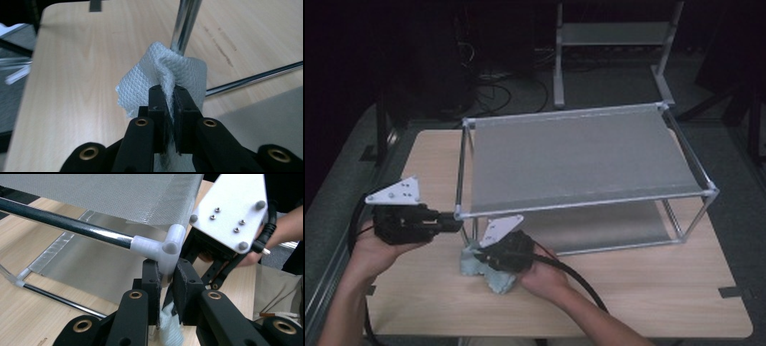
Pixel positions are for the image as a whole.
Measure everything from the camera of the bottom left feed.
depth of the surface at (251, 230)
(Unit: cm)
The depth of the surface at (251, 230) is 11.7 cm.
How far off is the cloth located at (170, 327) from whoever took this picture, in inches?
Seen from the camera, the cloth located at (170, 327) lies at a depth of 7.6 in.
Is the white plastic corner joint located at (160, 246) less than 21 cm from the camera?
yes
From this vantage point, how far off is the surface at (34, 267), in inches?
Measured from the camera, the surface at (34, 267) is 12.2 in away.
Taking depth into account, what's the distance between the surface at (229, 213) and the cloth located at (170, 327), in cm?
Measured in 3D, the distance from the surface at (229, 213) to the cloth located at (170, 327) is 14.5 cm.
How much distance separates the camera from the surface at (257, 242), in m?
Looking through the camera, the surface at (257, 242) is about 0.128 m away.
